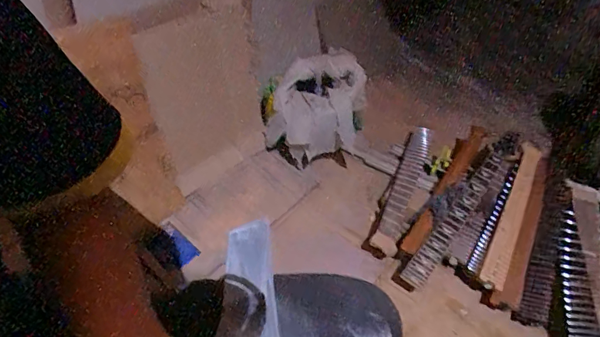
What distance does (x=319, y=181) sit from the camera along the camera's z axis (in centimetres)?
128.9

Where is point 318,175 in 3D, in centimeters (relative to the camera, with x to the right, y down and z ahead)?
(5.7, 2.3, 131.2)

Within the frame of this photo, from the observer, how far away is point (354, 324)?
1.292ft

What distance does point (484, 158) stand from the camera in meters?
1.205

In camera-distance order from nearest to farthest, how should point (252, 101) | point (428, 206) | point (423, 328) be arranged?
point (423, 328) < point (428, 206) < point (252, 101)

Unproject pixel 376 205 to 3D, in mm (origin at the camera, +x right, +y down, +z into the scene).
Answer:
(218, 107, 1216)

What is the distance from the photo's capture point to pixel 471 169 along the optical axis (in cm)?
121.1

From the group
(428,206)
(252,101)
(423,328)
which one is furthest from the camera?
(252,101)

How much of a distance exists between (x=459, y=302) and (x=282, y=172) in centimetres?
62.0

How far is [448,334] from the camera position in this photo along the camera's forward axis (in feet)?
3.315

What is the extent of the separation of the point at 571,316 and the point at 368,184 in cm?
57.5

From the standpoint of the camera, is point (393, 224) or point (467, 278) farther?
point (393, 224)

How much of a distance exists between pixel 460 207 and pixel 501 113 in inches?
14.83

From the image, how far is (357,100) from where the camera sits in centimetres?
137.6

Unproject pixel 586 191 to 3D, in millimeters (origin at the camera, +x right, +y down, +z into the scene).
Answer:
(794, 63, 1180)

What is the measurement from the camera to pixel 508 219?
1114 millimetres

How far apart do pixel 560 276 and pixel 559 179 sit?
335mm

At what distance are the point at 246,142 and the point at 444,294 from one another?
2.410ft

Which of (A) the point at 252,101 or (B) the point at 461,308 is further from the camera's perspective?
(A) the point at 252,101

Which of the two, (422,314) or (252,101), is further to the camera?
(252,101)

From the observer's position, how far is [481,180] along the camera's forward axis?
3.764 feet

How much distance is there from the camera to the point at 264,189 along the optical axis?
127.8 centimetres

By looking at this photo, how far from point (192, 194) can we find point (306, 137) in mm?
369
